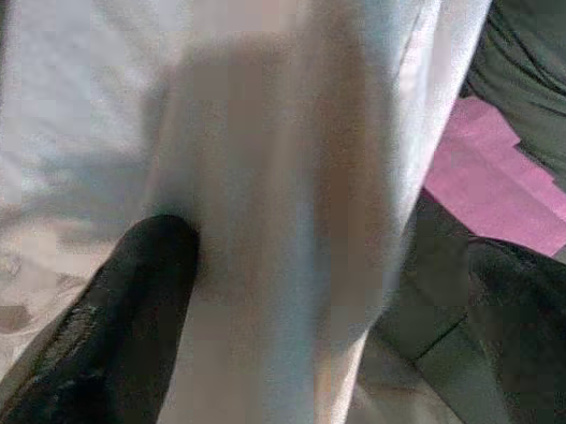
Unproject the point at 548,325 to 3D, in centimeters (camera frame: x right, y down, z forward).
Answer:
(4.3, 1.9, 6.8)

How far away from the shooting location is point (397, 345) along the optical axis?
0.920 m

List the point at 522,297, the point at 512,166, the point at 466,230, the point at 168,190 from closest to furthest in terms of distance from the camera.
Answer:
1. the point at 522,297
2. the point at 168,190
3. the point at 466,230
4. the point at 512,166

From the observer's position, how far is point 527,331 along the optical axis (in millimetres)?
73

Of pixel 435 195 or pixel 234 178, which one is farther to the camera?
pixel 435 195

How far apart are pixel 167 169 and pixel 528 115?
1107 millimetres

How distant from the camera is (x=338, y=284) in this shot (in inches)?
3.44

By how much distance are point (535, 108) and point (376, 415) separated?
78.0 cm

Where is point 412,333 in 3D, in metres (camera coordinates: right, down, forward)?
(0.267, 0.250, 0.873)

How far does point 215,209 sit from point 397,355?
3.115 feet

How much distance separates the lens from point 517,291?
0.254ft

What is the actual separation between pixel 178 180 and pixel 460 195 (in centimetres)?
69.6

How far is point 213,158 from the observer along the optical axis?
0.317ft

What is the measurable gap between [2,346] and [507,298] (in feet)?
2.778

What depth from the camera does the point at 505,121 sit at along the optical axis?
0.950 meters

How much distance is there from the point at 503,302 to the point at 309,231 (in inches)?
1.57

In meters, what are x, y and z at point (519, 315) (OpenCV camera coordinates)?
(0.043, 0.019, 0.076)

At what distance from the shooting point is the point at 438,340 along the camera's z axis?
83.4 centimetres

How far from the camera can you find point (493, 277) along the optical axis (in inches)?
3.37

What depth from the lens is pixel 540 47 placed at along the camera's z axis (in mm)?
978

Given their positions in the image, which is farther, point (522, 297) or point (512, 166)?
point (512, 166)

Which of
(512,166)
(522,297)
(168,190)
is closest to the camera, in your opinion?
(522,297)

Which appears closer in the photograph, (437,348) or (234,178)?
(234,178)
